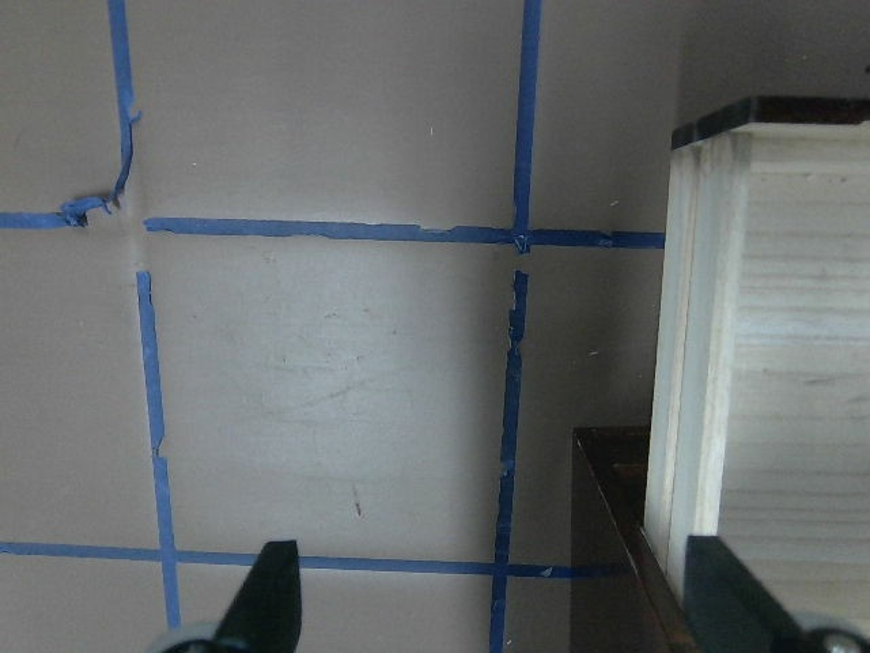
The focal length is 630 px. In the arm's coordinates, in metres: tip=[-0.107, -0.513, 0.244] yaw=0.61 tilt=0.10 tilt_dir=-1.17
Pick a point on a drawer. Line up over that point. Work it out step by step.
Drawer: at (707, 342)
Where the gripper would land: (468, 333)
Error right in the image ≈ 0.088 m
Error up in the image ≈ 0.032 m
Image right, in the arm's axes = (cos(yaw), sin(yaw)) = (cos(0.61), sin(0.61)) = (0.820, 0.573)
Image up, in the arm's axes = (-sin(yaw), cos(yaw)) = (-0.573, 0.820)
Move = error right × image right + error up × image up = 0.088 × (0.820, 0.573) + 0.032 × (-0.573, 0.820) = (0.054, 0.077) m
Goal = tip + move = (-0.107, -0.513) + (0.054, 0.077) = (-0.053, -0.436) m
Distance to move = √(0.054² + 0.077²) = 0.094 m
Lined up already (within 0.02 m)? 0.094 ≥ 0.02, so no
